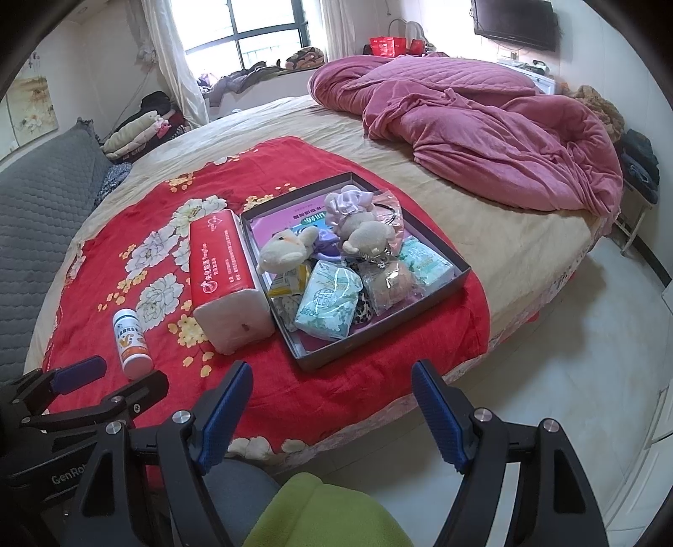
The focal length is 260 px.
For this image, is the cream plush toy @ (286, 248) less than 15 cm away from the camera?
No
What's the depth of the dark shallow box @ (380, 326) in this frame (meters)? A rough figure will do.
That's 0.25 m.
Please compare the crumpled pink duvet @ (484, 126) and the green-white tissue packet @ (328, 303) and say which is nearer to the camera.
It's the green-white tissue packet.
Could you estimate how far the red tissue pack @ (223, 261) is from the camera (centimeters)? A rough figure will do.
Estimated at 26 cm.
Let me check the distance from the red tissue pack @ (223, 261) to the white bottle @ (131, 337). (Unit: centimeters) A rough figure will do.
Just about 19 cm.
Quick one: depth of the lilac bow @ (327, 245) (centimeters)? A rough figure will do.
Roughly 29 cm.
